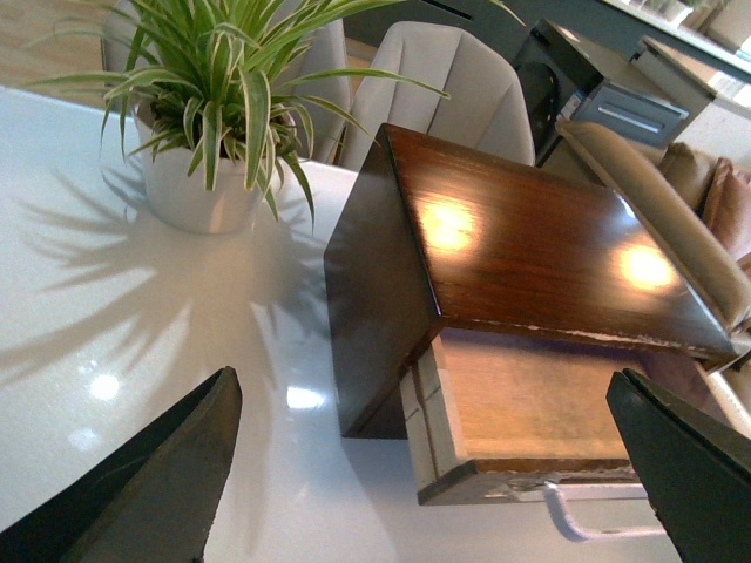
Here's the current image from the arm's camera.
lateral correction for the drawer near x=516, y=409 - Right.
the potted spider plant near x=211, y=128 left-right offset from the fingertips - Left: 14.4 cm.
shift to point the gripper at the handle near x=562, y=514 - Right: 12.0 cm, down: 22.4 cm.
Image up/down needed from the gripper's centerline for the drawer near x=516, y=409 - Down.
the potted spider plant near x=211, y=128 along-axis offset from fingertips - 32.5 cm.
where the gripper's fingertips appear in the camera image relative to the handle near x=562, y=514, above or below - Above.
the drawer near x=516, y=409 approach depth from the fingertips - 22.7 cm.
